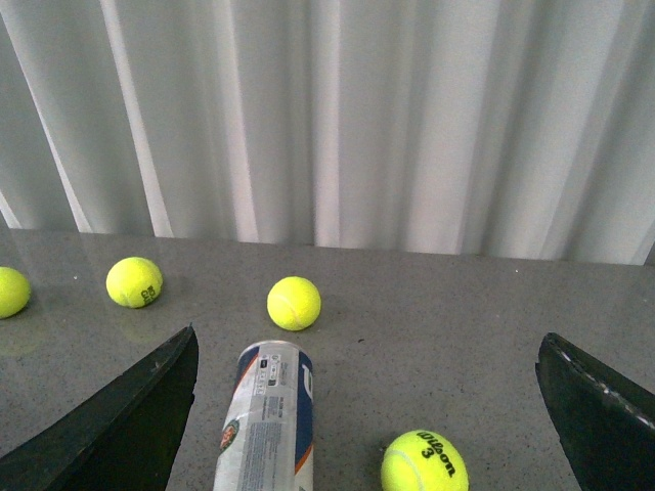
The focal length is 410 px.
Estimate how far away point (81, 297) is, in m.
0.587
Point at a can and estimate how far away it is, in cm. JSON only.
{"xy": [267, 440], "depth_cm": 30.6}
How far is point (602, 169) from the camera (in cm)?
64.0
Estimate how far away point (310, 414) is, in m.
0.352
